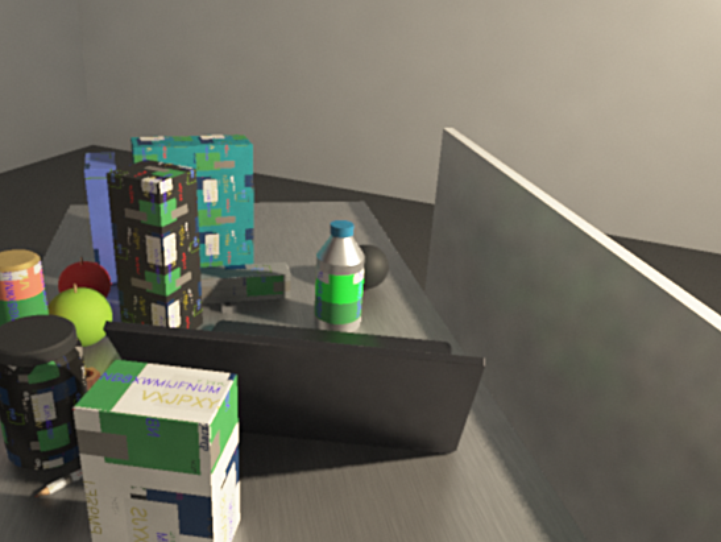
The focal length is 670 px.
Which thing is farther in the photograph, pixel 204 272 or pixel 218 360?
pixel 204 272

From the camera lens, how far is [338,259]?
846mm

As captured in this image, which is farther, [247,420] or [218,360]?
[247,420]

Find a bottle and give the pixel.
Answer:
[339, 280]

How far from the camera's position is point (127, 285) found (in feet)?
2.688

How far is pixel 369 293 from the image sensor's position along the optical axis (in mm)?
1001

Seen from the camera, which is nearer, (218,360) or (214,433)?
(214,433)

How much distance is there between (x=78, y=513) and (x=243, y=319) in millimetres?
363

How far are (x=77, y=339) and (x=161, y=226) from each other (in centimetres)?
18.5

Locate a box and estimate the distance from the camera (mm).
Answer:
[100,209], 924 mm

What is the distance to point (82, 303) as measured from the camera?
0.792 m

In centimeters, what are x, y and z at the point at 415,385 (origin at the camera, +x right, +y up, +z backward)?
(4.7, -9.7, -56.3)

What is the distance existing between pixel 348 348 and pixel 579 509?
0.549 metres

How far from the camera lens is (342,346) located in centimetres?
53.1

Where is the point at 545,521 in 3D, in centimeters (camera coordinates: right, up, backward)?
(16.8, -22.8, -60.5)

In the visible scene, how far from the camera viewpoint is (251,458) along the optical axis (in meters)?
0.660

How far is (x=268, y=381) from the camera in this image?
58.8 cm

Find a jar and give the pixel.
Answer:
(37,388)

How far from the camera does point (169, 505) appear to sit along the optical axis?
50.3 centimetres

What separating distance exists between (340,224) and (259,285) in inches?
6.80
